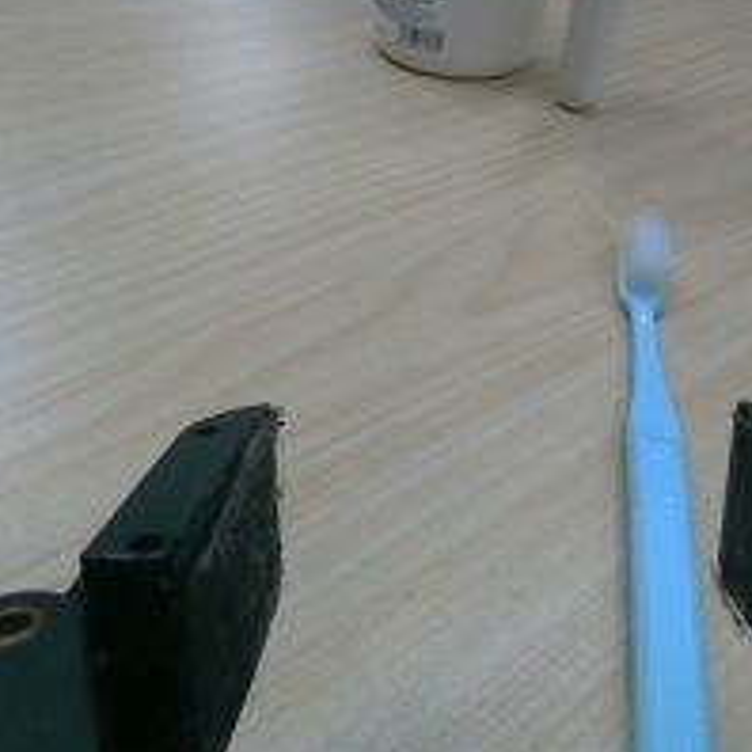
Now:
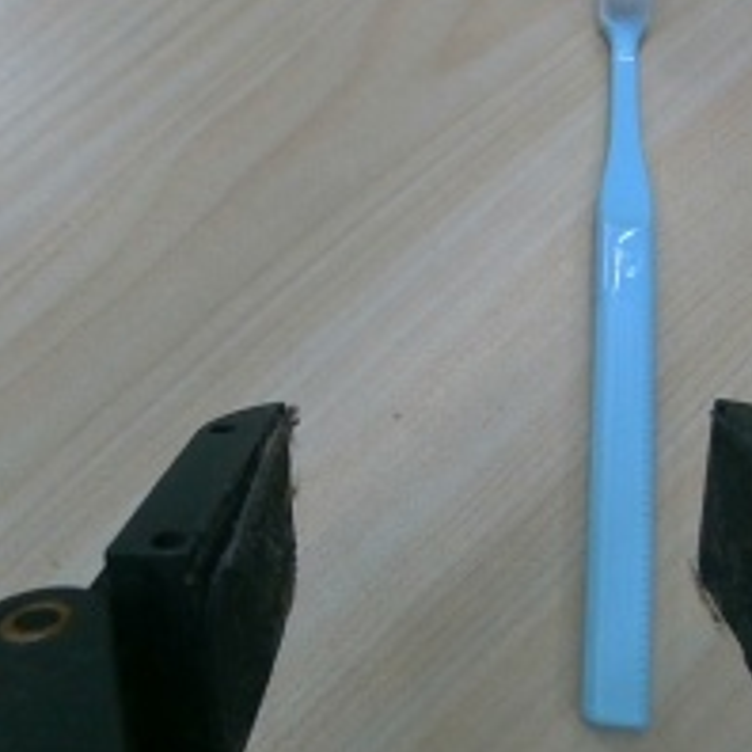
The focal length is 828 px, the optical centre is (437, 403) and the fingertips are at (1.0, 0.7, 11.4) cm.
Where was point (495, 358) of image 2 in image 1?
[522, 552]
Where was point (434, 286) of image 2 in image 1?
[458, 478]
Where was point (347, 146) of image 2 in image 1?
[380, 354]
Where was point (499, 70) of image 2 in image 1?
[528, 318]
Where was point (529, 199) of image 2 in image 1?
[558, 417]
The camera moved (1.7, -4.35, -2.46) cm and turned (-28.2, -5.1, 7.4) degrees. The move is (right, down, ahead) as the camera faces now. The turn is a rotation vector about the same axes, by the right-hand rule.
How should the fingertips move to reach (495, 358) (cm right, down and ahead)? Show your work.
Match in image 1: (522, 552)
Lens distortion: small
With the camera's turn undone = (522, 552) rotated by (28.2, 5.1, -7.4) degrees = (595, 116)
Parallax in y = 116 - 358 = -242 px
Pixels from centre = 116 - 403 = -287 px
Depth = (focal length * move down - pixels from centre * move ahead) / parallax = (828 * (-4.35) - (-287) * (-2.46)) / (-242) = (-3601.8 - 706.02) / (-242) = -4307.82 / (-242) = 17.8 cm
Right of the camera = (x - centre x) * depth / focal length = (495 - 437) * 17.8 / 828 = 1.2 cm
Down from the camera = (y - centre y) * depth / focal length = (358 - 403) * 17.8 / 828 = -1.0 cm
From the fingertips = (right, down, depth) - fingertips = (1.2, -1.0, 17.8) - (1.0, 0.7, 11.4) = (0.2, -1.7, 6.4) cm
Between the fingers? no
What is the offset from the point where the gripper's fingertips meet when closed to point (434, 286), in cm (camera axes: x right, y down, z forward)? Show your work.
Match in image 1: (458, 478)
Lens distortion: small
With the camera's turn undone = (458, 478) rotated by (28.2, 5.1, -7.4) degrees = (520, 42)
Parallax in y = 42 - 286 = -244 px
Pixels from centre = 42 - 403 = -361 px
Depth = (focal length * move down - pixels from centre * move ahead) / parallax = (828 * (-4.35) - (-361) * (-2.46)) / (-244) = (-3601.8 - 888.06) / (-244) = -4489.86 / (-244) = 18.4 cm
Right of the camera = (x - centre x) * depth / focal length = (434 - 437) * 18.4 / 828 = -0.1 cm
Down from the camera = (y - centre y) * depth / focal length = (286 - 403) * 18.4 / 828 = -2.6 cm
From the fingertips = (right, down, depth) - fingertips = (-0.1, -2.6, 18.4) - (1.0, 0.7, 11.4) = (-1.1, -3.3, 7.0) cm
Between the fingers? no
